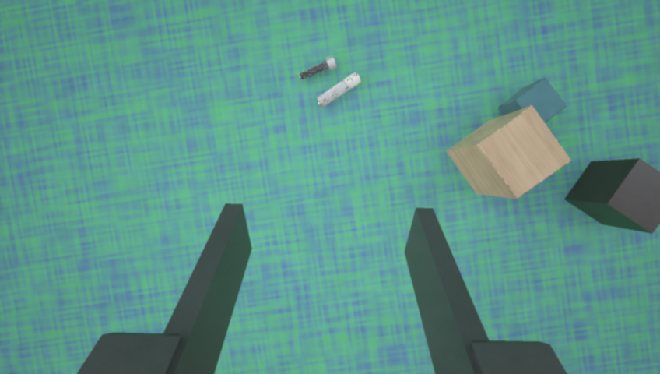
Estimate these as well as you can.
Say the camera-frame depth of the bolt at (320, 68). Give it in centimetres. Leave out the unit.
26.9
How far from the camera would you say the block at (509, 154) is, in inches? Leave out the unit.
8.5
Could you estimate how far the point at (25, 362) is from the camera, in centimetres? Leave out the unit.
29.6
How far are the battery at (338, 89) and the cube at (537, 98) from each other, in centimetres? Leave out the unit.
17.2
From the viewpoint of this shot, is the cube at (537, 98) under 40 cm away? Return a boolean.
True
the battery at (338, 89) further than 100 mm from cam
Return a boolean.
True
